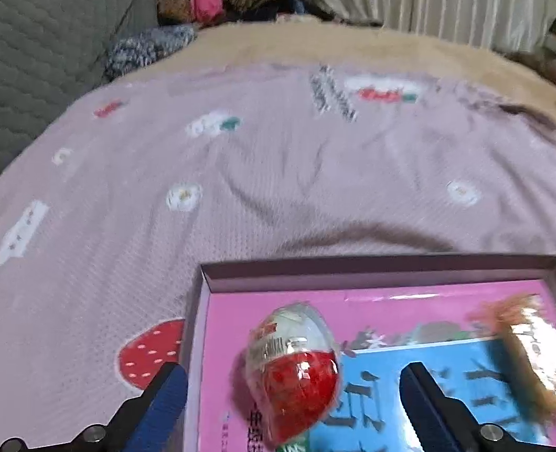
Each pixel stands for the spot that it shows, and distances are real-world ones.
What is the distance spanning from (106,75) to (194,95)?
55.6 cm

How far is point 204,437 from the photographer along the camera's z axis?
0.155m

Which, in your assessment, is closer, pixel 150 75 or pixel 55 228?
pixel 55 228

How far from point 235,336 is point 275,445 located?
0.076 m

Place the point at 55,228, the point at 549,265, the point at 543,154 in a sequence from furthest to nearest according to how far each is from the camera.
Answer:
the point at 543,154
the point at 55,228
the point at 549,265

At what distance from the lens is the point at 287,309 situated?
0.172m

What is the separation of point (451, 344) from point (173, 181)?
286 mm

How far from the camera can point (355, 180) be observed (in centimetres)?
30.2

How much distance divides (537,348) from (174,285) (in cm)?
26.4

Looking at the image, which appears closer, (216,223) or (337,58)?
(216,223)

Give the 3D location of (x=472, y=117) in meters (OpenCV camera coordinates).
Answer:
(0.301, -0.185, 0.430)

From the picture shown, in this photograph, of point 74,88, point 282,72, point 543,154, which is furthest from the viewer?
point 74,88

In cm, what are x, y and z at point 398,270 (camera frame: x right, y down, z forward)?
(8.5, 3.0, 21.7)

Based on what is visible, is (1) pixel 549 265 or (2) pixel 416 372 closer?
(2) pixel 416 372

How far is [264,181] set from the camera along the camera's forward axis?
0.305 meters

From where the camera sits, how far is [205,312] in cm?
20.9

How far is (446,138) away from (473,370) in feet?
0.966

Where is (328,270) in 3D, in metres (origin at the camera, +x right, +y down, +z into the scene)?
(0.034, 0.030, 0.218)

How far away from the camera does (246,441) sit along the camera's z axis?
154mm

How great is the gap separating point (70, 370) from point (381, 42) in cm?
108.1

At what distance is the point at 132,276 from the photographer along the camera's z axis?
9.39 inches

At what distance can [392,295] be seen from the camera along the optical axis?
21.7cm

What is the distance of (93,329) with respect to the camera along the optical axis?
205 mm
